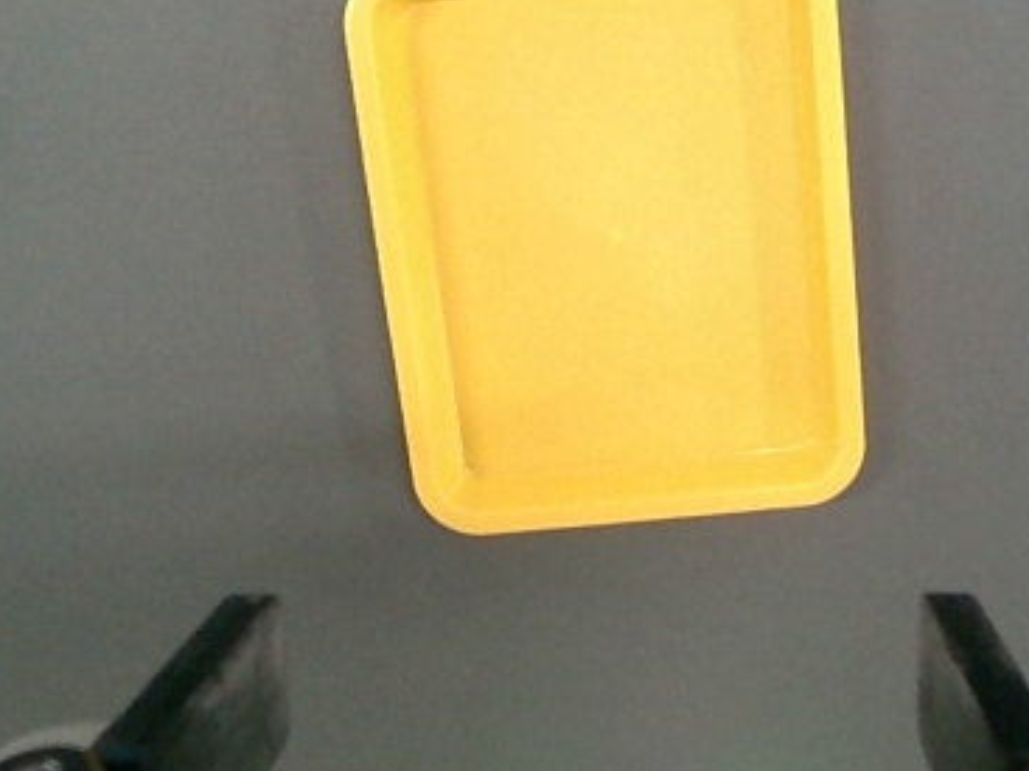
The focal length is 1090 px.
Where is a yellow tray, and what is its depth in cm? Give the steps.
Pixel: (601, 217)
Opposite edges: (376, 252), (851, 208)
Apparent span = sqrt((851 - 376)^2 + (252 - 208)^2) = 477 px
Physical span ≈ 26.7 cm
Depth = focal length * physical span / apparent span = 1090 * 26.7 / 477 = 61.0 cm
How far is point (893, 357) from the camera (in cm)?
65.1
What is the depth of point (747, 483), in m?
0.65
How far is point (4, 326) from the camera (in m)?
0.66
